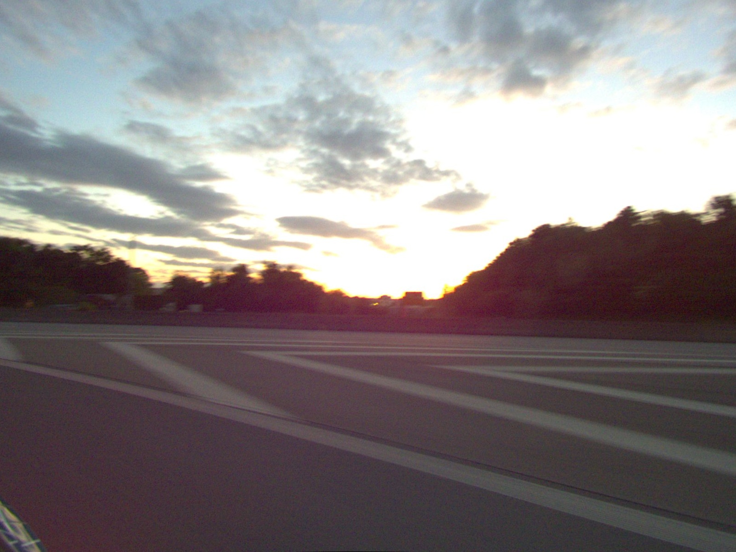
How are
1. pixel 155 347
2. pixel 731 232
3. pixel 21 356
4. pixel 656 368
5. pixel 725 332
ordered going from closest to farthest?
pixel 656 368
pixel 21 356
pixel 155 347
pixel 725 332
pixel 731 232

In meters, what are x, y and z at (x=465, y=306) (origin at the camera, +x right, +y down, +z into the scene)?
(15.00, 4.52, 71.08)

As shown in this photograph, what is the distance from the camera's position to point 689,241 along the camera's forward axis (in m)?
49.8

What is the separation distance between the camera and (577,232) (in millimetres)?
65955

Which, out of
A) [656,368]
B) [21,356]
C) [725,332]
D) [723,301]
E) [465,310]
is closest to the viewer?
[656,368]

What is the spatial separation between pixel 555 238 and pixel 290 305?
39.6 meters

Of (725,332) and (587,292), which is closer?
(725,332)

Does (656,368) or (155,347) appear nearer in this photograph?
(656,368)

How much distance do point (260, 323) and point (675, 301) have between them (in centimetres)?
4481

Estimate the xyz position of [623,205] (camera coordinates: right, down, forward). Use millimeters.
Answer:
(36441, -9697, 66289)

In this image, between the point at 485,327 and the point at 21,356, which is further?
the point at 485,327

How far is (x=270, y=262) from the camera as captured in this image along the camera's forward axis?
76.3 meters

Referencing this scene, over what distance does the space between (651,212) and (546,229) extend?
45.4 ft

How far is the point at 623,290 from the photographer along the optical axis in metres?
51.2

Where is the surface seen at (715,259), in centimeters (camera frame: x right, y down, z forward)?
(3642, -172, 4900)

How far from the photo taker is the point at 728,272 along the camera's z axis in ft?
156

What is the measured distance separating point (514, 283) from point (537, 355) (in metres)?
59.1

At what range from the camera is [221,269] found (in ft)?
260

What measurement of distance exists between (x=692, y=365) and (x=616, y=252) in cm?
5072

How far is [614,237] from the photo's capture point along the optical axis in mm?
58095

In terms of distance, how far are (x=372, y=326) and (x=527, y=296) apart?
38721 mm

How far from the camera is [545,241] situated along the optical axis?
6596cm

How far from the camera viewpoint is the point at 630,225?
6233 centimetres
